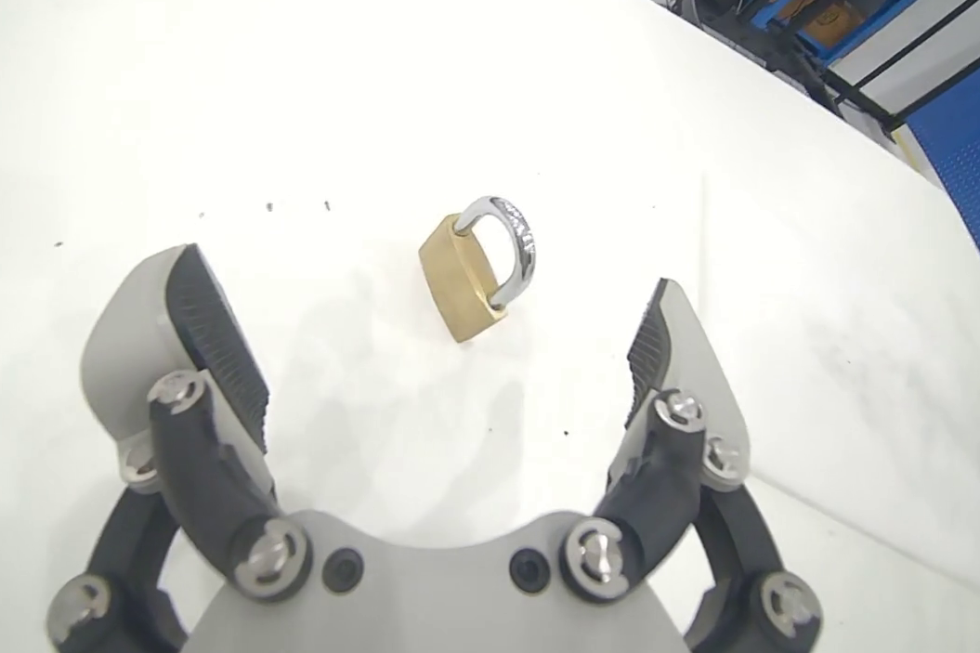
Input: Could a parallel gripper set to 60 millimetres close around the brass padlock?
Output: yes
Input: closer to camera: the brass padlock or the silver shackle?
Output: the silver shackle
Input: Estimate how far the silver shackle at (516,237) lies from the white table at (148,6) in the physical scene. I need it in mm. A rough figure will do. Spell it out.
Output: two hundred four millimetres
